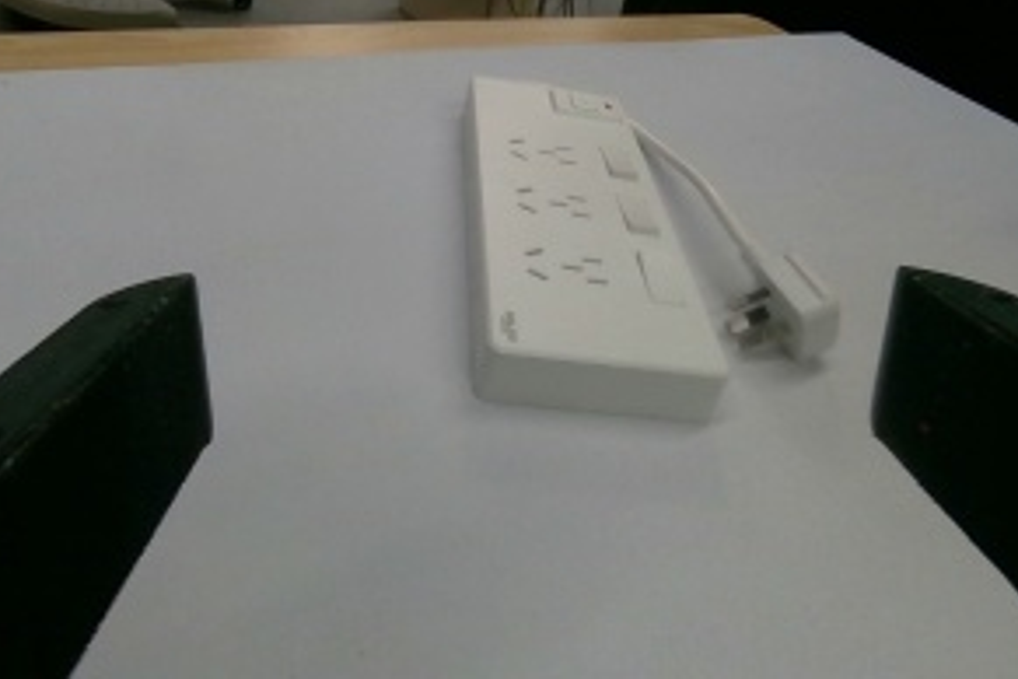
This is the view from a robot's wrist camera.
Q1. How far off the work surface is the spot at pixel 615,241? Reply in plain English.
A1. Relative to the work surface, the height of the spot at pixel 615,241 is 1.0 inches.

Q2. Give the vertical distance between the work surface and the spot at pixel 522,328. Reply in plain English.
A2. The spot at pixel 522,328 is 1.0 inches above the work surface.

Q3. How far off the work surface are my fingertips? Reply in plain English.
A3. To bring its tips level with the work surface, the hand must descend 4.8 inches.

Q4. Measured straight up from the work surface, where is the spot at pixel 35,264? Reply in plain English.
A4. The spot at pixel 35,264 is 0.0 inches above the work surface.

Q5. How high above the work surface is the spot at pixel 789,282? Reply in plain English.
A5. Measured up from the work surface, the spot at pixel 789,282 is at 1.3 inches.

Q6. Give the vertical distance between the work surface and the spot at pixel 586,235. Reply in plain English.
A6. The spot at pixel 586,235 is 1.0 inches above the work surface.

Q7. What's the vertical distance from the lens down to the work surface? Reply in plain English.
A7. The camera is 7.7 inches above the work surface.

